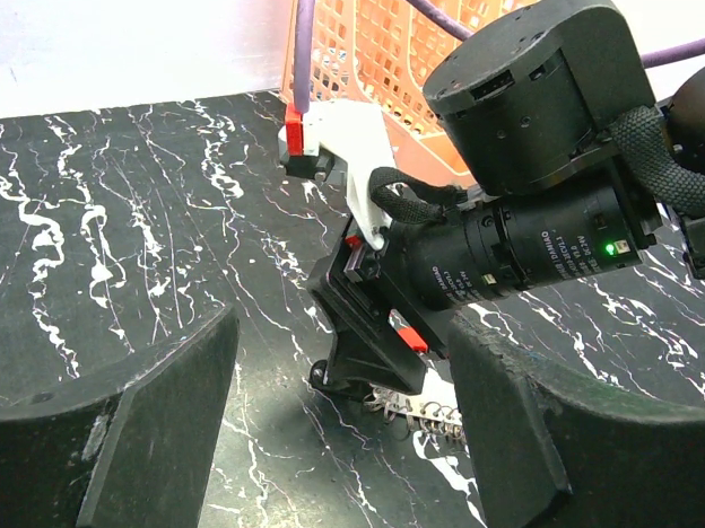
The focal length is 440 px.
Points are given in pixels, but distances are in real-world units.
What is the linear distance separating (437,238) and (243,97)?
0.466 m

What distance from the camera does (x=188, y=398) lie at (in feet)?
0.338

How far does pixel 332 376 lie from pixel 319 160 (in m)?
0.152

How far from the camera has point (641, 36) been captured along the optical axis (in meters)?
0.626

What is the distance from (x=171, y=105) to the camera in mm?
541

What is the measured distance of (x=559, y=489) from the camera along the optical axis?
0.230ft

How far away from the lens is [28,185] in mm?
398

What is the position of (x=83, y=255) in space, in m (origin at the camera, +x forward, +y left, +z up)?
(0.358, 0.222, 0.007)

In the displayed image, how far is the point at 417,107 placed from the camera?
53.7 cm

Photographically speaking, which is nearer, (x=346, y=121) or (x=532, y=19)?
(x=532, y=19)

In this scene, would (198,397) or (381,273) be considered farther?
(381,273)

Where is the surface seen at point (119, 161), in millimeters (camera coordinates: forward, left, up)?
(449, 240, 105)

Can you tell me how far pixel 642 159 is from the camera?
163 mm

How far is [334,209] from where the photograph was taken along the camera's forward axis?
18.59 inches

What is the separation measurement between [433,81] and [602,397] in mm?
145

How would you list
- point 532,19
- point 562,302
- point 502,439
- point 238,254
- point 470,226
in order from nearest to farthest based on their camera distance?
1. point 502,439
2. point 532,19
3. point 470,226
4. point 238,254
5. point 562,302

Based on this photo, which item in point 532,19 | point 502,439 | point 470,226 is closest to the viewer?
point 502,439

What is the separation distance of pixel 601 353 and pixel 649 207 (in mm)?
272

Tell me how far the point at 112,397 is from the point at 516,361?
3.17 inches

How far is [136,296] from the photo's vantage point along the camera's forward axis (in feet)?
1.127

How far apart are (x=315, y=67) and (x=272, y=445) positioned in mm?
436

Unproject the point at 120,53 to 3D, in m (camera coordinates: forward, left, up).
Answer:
(0.509, 0.271, 0.246)

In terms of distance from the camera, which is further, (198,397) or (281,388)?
(281,388)
